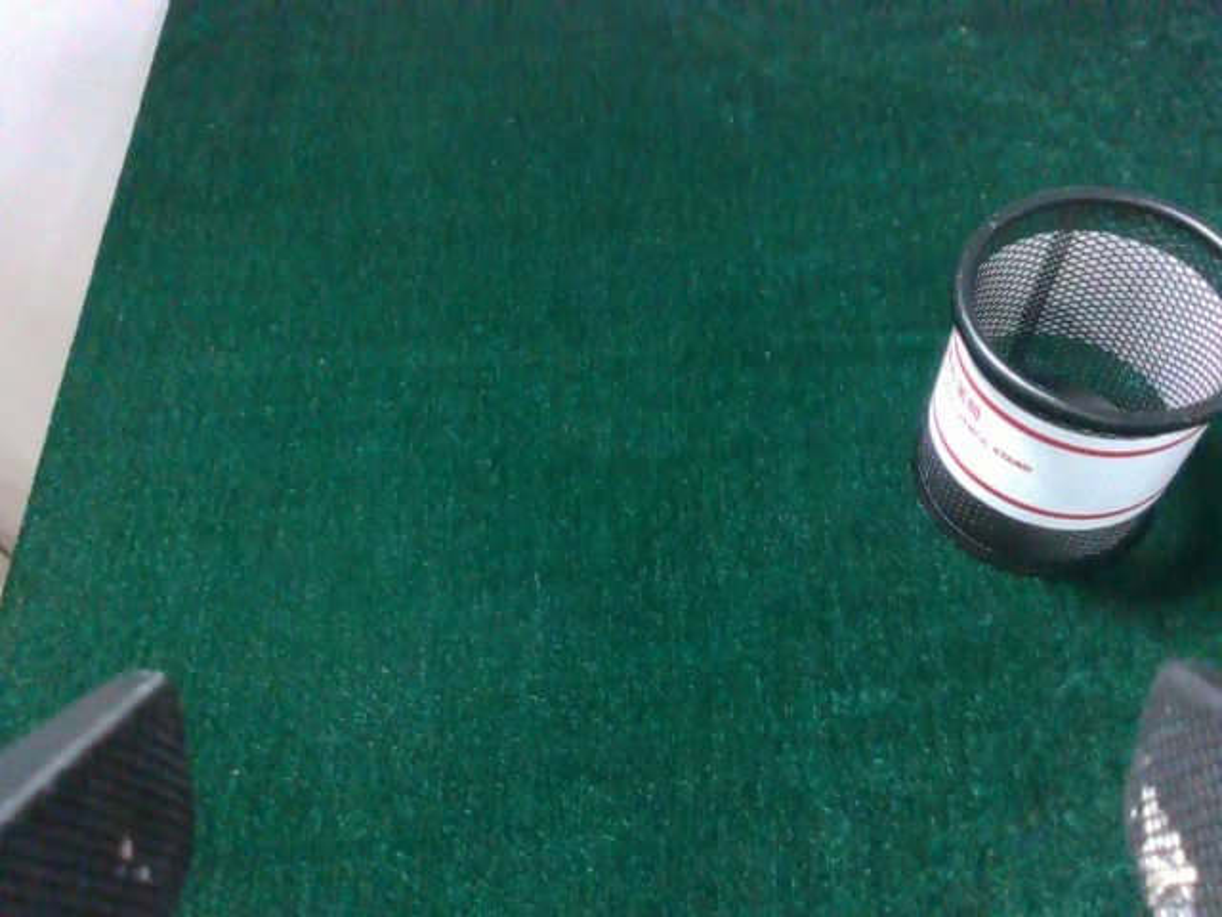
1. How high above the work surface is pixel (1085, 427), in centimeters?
8.9 centimeters
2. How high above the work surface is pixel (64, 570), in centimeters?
0.0 centimeters
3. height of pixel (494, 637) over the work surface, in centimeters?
0.0 centimeters
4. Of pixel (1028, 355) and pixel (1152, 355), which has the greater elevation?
Pixel (1152, 355)
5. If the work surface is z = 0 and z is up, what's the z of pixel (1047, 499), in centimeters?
4.6 centimeters
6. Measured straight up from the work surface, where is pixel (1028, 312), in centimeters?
4.3 centimeters
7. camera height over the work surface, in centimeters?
36.5 centimeters
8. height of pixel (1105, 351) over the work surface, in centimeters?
3.1 centimeters
